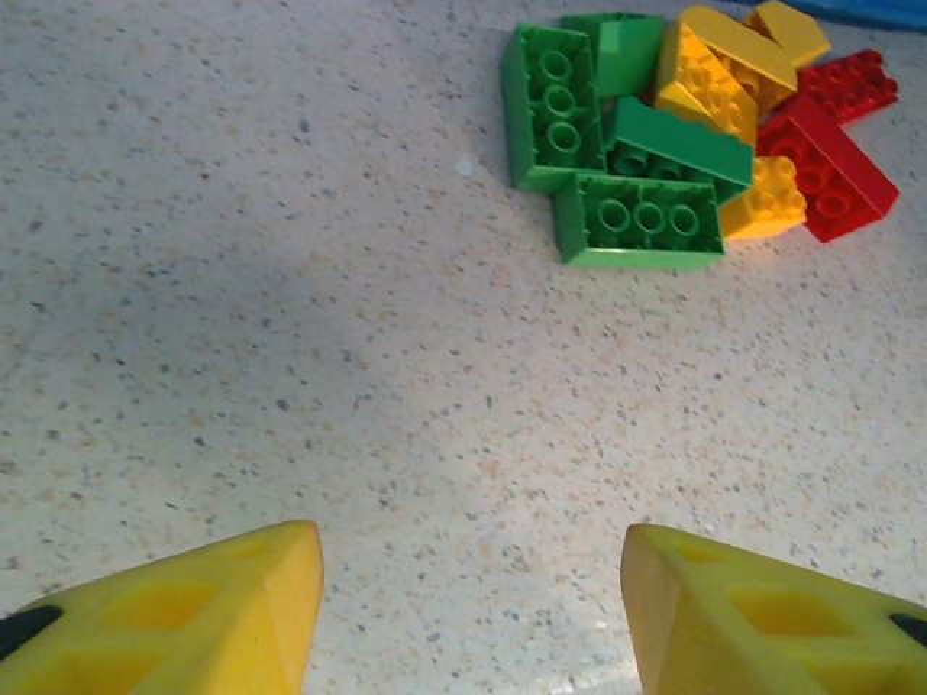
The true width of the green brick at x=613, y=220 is 3.6 centimetres.
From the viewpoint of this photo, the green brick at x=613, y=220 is 22.4 centimetres away.
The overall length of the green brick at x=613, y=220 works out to 6.8 centimetres.
